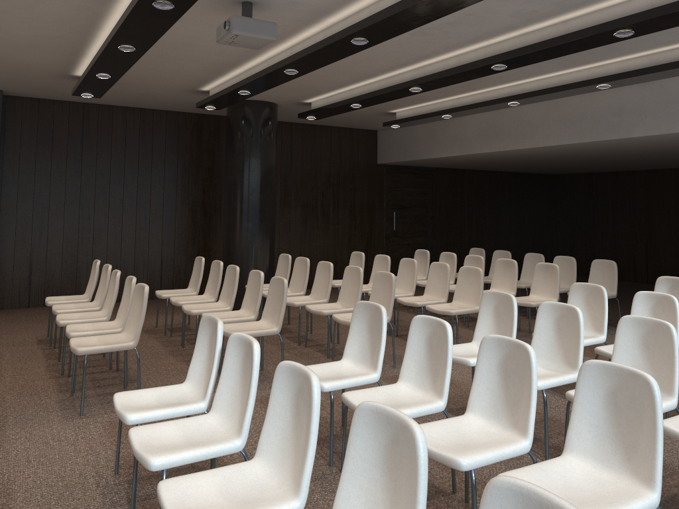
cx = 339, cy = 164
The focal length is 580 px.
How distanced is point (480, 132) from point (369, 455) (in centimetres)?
795

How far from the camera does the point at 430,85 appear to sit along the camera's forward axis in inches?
256

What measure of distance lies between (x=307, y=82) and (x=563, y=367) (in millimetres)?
4721

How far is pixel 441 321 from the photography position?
3.41 m

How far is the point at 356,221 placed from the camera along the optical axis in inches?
458

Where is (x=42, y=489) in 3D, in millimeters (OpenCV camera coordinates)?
(-1609, 1762, 3152)

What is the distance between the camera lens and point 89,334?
488 centimetres

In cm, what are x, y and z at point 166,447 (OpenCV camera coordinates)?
(-78, 127, 262)

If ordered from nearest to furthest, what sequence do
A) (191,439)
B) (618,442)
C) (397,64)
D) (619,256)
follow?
(618,442)
(191,439)
(397,64)
(619,256)

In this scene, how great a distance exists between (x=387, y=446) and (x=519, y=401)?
47.8 inches

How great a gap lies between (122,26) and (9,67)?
330 cm

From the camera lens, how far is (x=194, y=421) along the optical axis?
291 centimetres

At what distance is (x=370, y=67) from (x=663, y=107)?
11.5ft

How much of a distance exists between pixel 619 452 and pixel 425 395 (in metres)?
1.18

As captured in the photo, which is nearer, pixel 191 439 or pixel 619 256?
pixel 191 439

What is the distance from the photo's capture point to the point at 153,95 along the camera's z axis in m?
8.54

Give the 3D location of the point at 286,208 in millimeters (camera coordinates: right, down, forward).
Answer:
(-985, 816, 10863)

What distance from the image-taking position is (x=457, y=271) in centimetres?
1290

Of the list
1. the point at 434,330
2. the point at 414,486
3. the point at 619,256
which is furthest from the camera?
the point at 619,256

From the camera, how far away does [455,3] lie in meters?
3.90

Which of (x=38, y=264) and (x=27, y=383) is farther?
(x=38, y=264)

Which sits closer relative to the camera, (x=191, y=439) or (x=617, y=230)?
(x=191, y=439)

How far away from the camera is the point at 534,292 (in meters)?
7.27
